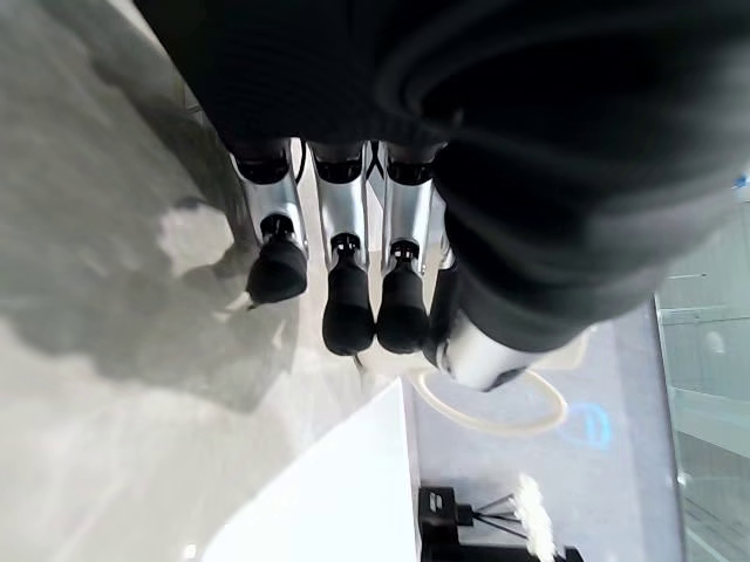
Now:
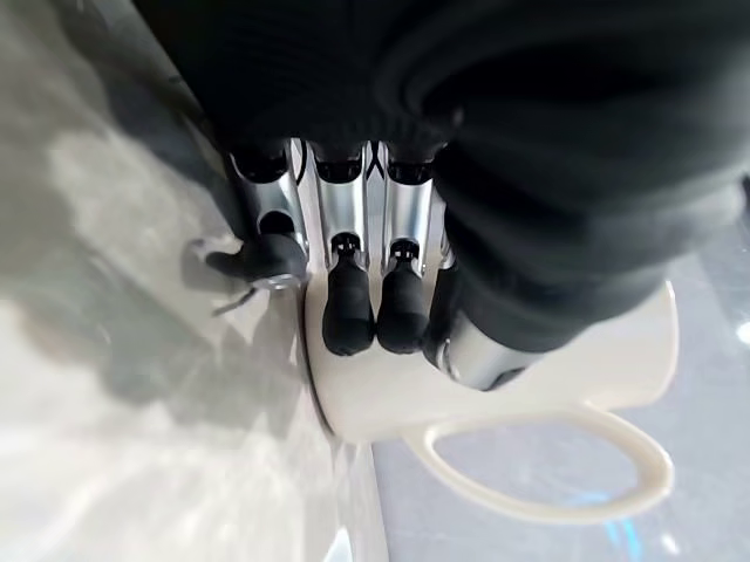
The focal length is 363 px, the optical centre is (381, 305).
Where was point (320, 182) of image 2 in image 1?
on the gripper
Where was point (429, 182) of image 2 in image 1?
on the gripper
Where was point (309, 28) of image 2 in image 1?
on the gripper
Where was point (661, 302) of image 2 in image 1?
hidden
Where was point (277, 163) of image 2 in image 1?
on the gripper
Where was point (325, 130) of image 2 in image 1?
on the gripper
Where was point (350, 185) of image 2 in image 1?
on the gripper
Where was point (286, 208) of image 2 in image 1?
on the gripper
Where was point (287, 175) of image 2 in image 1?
on the gripper
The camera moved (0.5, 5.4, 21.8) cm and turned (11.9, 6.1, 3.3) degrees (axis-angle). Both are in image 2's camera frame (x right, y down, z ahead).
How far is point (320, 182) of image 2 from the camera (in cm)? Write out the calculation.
Same point in image 1: it moves with the camera, so can't triangulate
Depth by eye: about 12.5 cm
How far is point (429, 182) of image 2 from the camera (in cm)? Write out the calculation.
Same point in image 1: it moves with the camera, so can't triangulate
Depth by eye: about 12.1 cm
